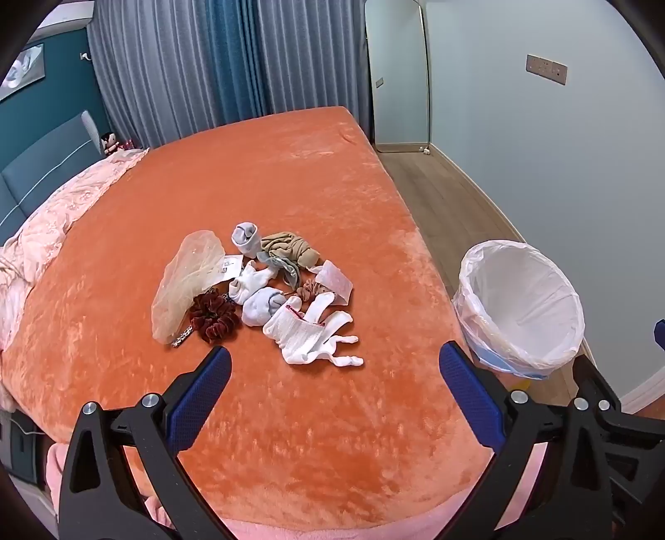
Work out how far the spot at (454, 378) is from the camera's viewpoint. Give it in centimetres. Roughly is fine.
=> It's about 9 centimetres away.
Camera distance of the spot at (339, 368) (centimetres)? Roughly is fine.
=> Roughly 30 centimetres from the viewpoint.
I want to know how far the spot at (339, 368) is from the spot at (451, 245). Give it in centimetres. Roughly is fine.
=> I get 104 centimetres.
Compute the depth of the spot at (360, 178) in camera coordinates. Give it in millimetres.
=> Roughly 635 millimetres.
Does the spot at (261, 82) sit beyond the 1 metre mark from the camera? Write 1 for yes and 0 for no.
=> 1
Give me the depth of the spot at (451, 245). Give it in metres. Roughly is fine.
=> Maybe 1.14 metres.
